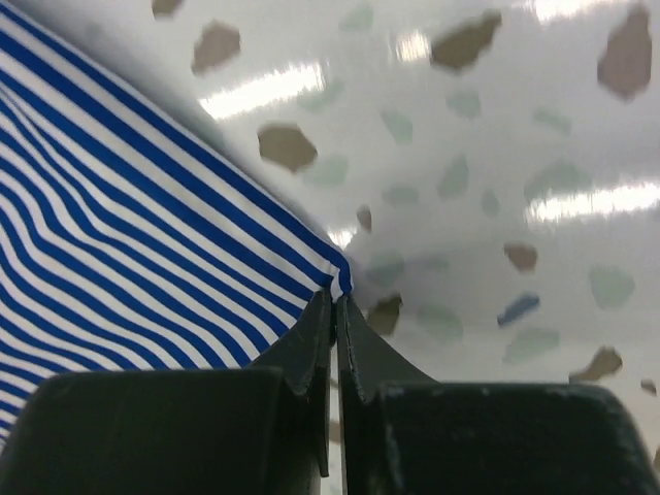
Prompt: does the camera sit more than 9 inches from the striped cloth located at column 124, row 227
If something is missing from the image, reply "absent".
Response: no

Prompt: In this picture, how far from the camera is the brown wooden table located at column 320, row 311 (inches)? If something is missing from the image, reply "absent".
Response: absent

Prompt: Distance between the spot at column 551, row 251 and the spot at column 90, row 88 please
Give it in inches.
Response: 6.3 inches

